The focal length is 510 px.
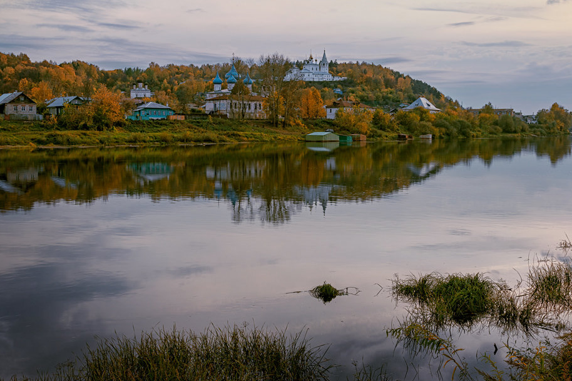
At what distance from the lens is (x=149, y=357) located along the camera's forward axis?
6380mm

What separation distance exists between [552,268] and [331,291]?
472 centimetres

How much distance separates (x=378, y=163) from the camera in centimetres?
3729

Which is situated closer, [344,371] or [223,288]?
[344,371]

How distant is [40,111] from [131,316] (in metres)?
69.7

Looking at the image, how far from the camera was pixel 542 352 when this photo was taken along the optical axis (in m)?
6.77

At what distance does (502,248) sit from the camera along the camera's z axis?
12.9 m

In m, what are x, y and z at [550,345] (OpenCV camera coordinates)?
(3.78, 2.22, 7.24)

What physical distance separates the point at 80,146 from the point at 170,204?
113ft

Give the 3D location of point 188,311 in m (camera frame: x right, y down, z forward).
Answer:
(-1.65, 2.05, 8.90)

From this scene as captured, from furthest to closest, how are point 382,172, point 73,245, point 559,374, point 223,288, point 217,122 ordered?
1. point 217,122
2. point 382,172
3. point 73,245
4. point 223,288
5. point 559,374

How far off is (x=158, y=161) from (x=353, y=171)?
46.3ft

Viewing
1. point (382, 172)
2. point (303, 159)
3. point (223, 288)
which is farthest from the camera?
point (303, 159)

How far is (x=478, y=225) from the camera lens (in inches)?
624

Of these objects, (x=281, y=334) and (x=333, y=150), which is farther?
(x=333, y=150)

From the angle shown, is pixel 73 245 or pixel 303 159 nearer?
pixel 73 245

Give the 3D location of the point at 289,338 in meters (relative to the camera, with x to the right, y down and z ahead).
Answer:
(0.06, 2.15, 7.55)

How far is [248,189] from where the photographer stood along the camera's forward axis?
23265mm

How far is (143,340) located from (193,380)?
1540 millimetres

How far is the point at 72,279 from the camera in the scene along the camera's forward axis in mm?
10706

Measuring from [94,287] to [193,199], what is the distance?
1066cm

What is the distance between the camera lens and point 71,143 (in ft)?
165

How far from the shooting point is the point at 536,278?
32.9ft
